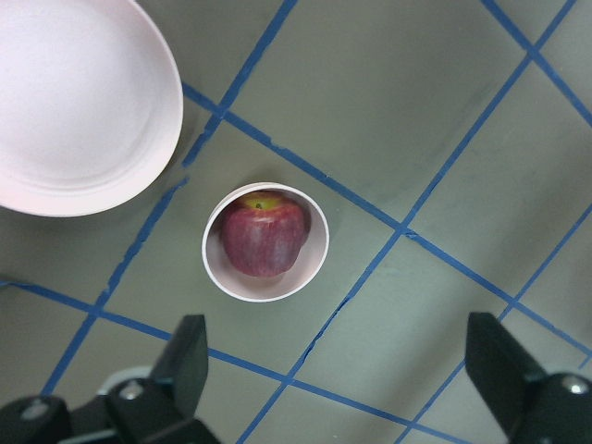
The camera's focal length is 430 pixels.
What's the distance from my viewpoint to the spot at pixel [138, 346]? 46.2 cm
Give the 3D distance separating the spot at pixel [8, 133] and the spot at pixel [277, 290]. 26.9 cm
Which one is closer up, the spot at pixel [134, 362] or the spot at pixel [34, 268]? the spot at pixel [34, 268]
